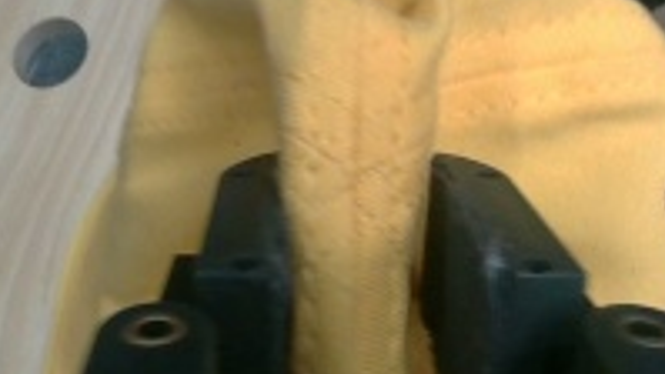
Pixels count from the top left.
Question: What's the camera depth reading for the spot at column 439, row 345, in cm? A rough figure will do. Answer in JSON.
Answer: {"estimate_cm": 9}

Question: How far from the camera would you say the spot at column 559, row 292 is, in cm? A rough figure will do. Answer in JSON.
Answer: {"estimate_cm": 8}

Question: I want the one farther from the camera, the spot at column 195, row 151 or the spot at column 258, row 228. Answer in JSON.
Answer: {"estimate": "spot at column 195, row 151"}

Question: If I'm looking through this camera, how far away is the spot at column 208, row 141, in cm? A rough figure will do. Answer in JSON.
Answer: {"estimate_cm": 15}

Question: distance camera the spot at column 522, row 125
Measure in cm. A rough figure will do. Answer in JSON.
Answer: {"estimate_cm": 14}

